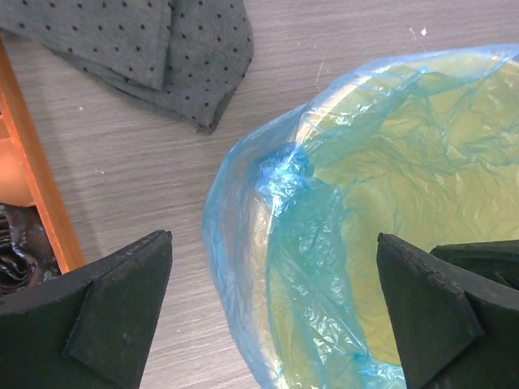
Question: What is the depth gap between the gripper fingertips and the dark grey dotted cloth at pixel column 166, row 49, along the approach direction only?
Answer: Around 0.250 metres.

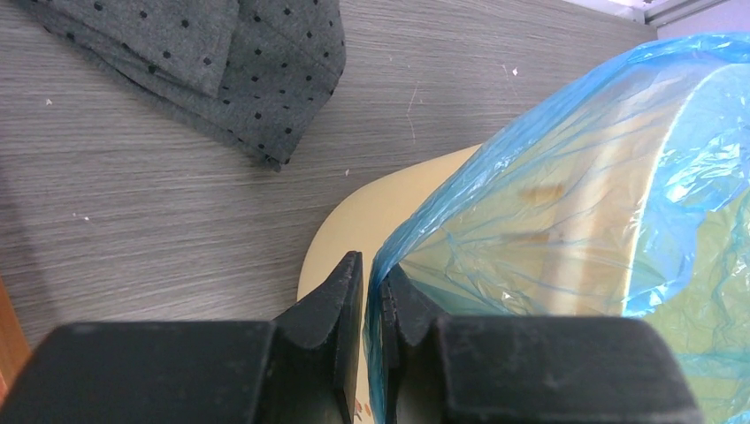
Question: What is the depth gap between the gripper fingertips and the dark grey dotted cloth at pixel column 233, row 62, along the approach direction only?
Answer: Around 0.158 metres.

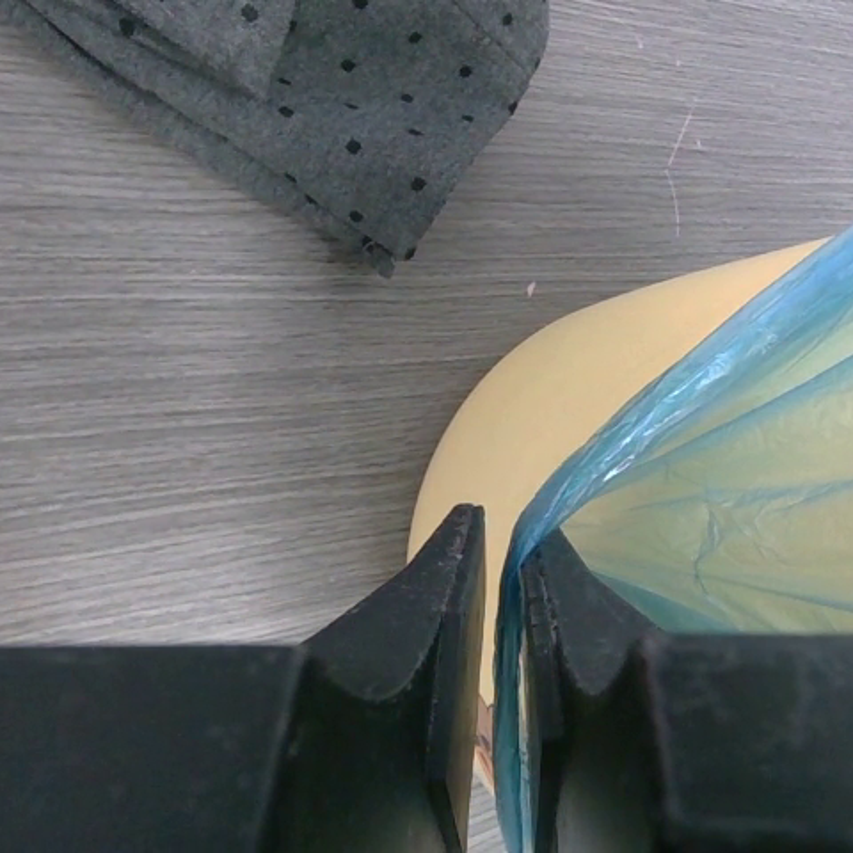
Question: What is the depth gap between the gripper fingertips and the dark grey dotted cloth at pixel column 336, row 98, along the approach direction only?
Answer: Around 0.145 metres.

